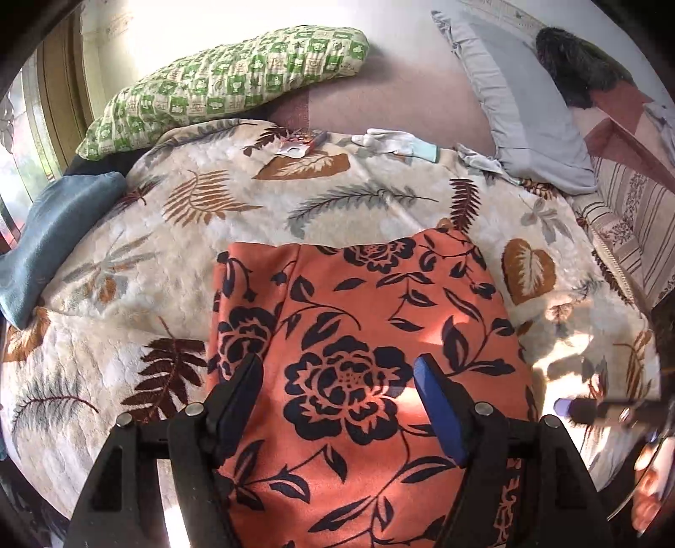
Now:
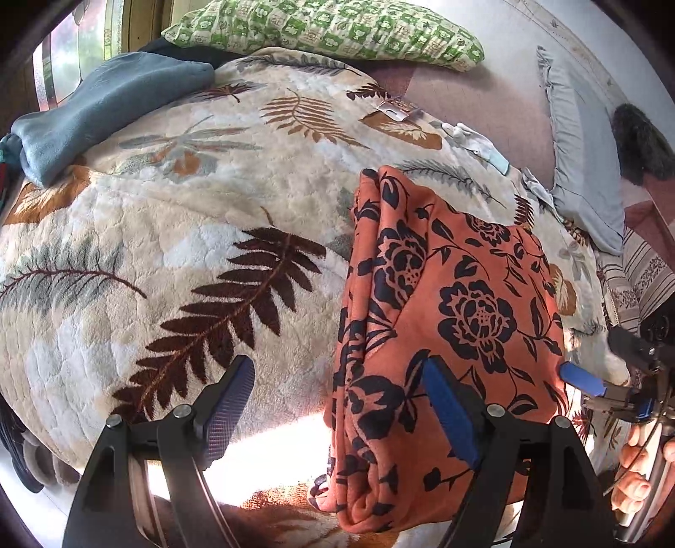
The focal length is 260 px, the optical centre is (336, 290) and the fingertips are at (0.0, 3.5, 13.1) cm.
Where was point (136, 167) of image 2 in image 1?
[76, 302]
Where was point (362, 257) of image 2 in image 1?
[211, 354]
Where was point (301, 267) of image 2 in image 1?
[191, 365]
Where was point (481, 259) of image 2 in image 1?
[353, 305]
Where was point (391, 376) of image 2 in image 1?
[224, 470]
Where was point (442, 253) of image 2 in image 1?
[288, 325]
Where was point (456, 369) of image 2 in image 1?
[300, 453]
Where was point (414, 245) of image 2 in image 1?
[252, 328]
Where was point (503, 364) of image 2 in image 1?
[392, 426]
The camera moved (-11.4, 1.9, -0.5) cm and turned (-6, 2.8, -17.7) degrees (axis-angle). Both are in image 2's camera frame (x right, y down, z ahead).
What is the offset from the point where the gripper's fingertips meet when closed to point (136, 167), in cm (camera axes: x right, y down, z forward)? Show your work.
Match in image 1: (76, 302)
Lens distortion: too large to triangulate
Estimated depth ~ 17.9 cm
Right of the camera ~ -20.0 cm
Down from the camera ~ -12.2 cm
Offset = (right, down, depth) - fingertips = (-20.0, -12.2, 17.9) - (0.0, 3.5, 13.1) = (-20.0, -15.7, 4.8) cm
Would closing now pinch that exact spot? no
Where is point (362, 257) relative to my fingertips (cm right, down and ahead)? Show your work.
Match in image 1: (211, 354)
Lens distortion: too large to triangulate
Estimated depth ~ 15.6 cm
Right of the camera = (x - centre x) * depth / focal length = (362 - 336) * 15.6 / 260 = 1.6 cm
Down from the camera = (y - centre y) * depth / focal length = (257 - 290) * 15.6 / 260 = -2.0 cm
Offset = (right, down, depth) - fingertips = (1.6, -2.0, 15.6) - (0.0, 3.5, 13.1) = (1.6, -5.5, 2.5) cm
Would closing now pinch that exact spot? no
